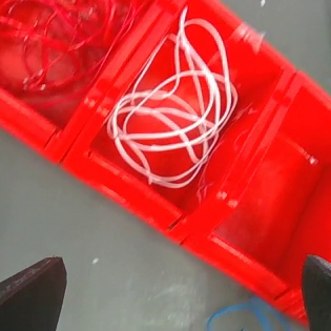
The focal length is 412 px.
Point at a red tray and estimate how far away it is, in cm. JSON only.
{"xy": [152, 208], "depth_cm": 34.2}
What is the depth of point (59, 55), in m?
0.36
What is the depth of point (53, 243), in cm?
35.1
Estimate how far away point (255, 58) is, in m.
0.36
